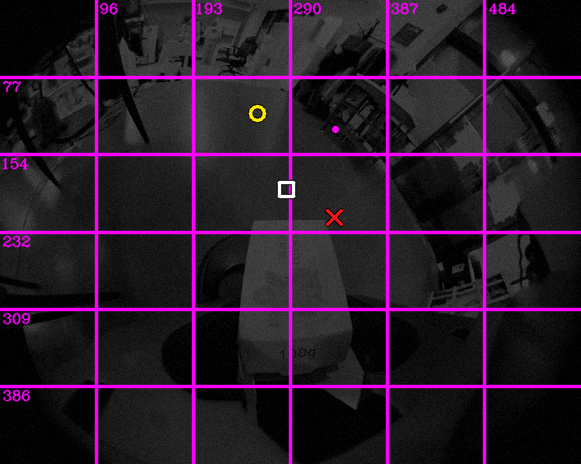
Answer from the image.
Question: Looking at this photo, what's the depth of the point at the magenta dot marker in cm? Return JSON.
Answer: {"estimate_cm": 159.3}

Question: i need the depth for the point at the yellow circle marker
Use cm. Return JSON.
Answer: {"estimate_cm": 102.2}

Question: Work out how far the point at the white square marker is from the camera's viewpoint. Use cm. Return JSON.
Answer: {"estimate_cm": 73.6}

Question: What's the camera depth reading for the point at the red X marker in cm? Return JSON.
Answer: {"estimate_cm": 81.3}

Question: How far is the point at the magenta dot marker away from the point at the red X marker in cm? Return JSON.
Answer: {"estimate_cm": 156.9}

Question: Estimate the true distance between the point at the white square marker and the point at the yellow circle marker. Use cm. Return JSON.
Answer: {"estimate_cm": 95.7}

